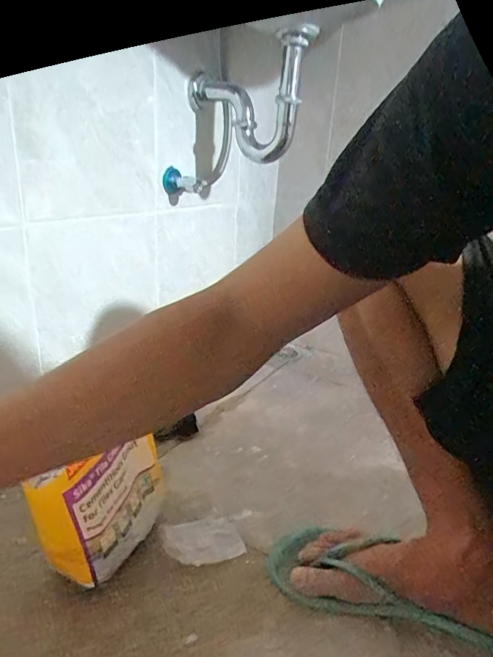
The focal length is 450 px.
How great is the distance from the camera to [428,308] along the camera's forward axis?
420 mm

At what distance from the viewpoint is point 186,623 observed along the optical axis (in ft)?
1.55

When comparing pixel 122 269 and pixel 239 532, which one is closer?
pixel 239 532

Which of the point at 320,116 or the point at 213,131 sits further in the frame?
the point at 320,116

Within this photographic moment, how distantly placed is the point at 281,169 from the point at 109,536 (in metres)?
1.00

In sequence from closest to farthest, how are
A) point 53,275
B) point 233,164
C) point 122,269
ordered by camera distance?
point 53,275
point 122,269
point 233,164

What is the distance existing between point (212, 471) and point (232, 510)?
0.288 ft

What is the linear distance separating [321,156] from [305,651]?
41.94 inches

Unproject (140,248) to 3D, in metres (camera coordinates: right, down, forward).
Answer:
(-0.207, -0.157, 0.882)

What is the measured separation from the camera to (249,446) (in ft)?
2.52

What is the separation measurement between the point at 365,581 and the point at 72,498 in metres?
0.32

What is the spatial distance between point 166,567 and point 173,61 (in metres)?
0.77

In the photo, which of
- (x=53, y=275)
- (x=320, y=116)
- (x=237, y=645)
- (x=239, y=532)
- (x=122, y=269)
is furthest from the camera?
(x=320, y=116)

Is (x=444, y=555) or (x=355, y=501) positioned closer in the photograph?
(x=444, y=555)

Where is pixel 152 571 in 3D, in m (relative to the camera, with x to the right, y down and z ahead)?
(-0.108, 0.278, 0.515)

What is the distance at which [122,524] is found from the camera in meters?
0.51

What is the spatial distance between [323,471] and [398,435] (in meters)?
0.26

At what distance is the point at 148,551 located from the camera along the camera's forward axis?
0.54 metres

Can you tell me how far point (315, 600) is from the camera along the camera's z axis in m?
0.50

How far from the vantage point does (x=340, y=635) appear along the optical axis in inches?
18.42

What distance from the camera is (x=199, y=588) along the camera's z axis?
0.51 meters

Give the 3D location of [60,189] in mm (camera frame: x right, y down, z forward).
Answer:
(-342, -256, 829)

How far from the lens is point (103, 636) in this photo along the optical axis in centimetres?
45.1
